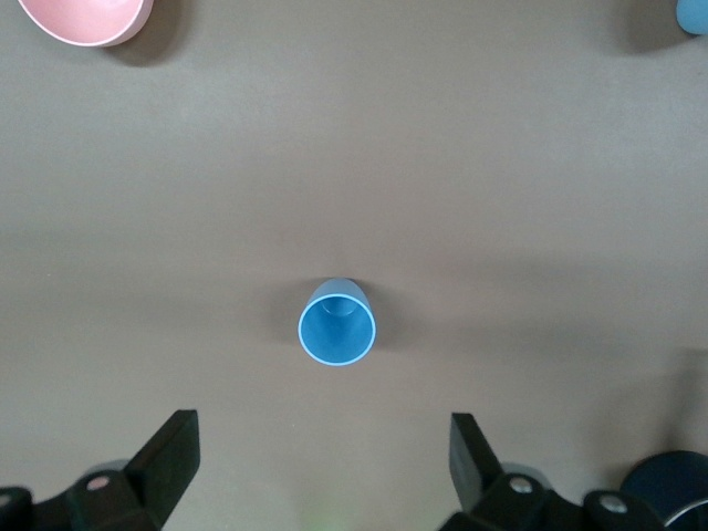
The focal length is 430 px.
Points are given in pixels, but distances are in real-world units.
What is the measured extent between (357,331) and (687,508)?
0.438 meters

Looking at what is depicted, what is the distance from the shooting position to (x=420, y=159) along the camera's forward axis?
49.3cm

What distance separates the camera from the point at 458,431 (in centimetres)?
13.4

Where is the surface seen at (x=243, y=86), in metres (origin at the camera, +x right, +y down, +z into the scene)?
(-0.127, -0.203, 0.480)

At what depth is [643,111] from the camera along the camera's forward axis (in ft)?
1.542

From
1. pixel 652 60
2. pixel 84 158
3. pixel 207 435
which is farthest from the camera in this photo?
pixel 207 435

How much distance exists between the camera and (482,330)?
54.4 centimetres

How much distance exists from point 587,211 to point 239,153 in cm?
41.4

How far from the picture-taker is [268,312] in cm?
55.0

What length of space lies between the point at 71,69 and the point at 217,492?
1.935ft

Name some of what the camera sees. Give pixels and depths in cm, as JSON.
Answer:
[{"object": "pink bowl", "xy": [83, 17], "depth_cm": 45.5}]

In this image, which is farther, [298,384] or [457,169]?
[298,384]

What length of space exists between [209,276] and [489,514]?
498mm

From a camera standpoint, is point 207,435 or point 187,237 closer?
point 187,237

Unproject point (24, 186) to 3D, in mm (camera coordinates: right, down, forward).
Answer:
(-407, -99, 520)

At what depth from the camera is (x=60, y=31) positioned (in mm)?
436

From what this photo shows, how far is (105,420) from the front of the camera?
60.2 centimetres

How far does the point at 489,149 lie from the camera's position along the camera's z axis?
487 mm
